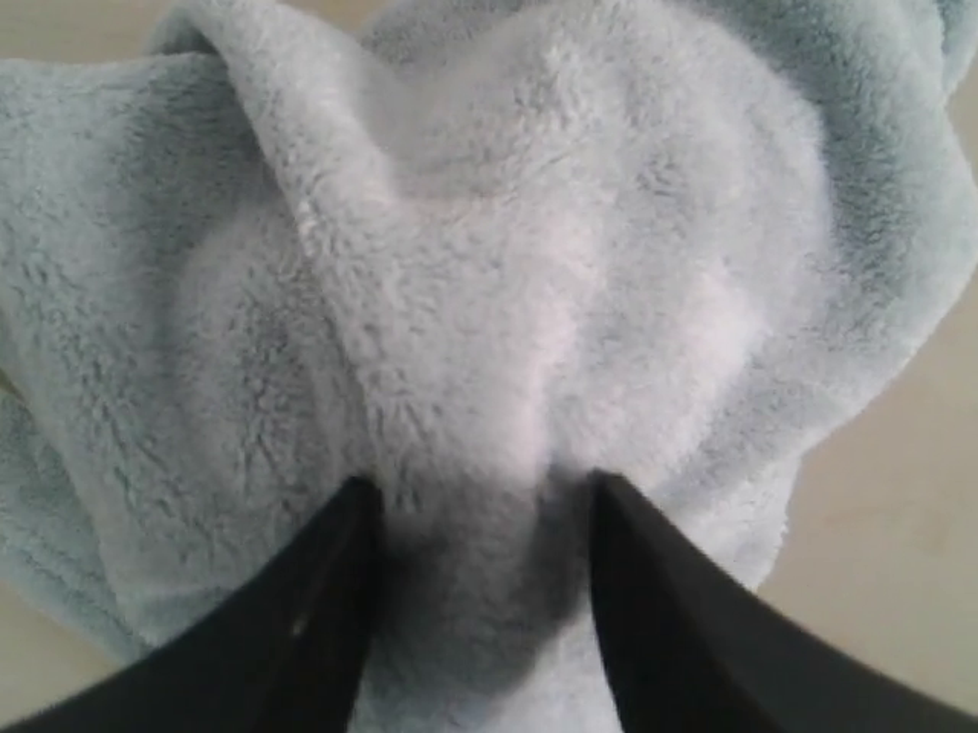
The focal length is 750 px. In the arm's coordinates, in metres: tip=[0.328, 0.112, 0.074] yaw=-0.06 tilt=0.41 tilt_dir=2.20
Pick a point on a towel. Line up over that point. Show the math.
Towel: at (474, 252)
Going straight down, the gripper lands at: (483, 536)
Error right in the image ≈ -0.001 m
Error up in the image ≈ 0.044 m
Image right, in the arm's axes = (cos(yaw), sin(yaw)) = (cos(-0.06), sin(-0.06)) = (0.998, -0.060)
Image up, in the arm's axes = (-sin(yaw), cos(yaw)) = (0.060, 0.998)
Move = error right * image right + error up * image up = -0.001 * (0.998, -0.060) + 0.044 * (0.060, 0.998) = (0.002, 0.044) m
New position = tip + move = (0.328, 0.112) + (0.002, 0.044) = (0.330, 0.156) m
Distance to move = sqrt(0.002^2 + 0.044^2) = 0.044 m
Lined up before the move (within 0.02 m)? 0.044 >= 0.02, so no
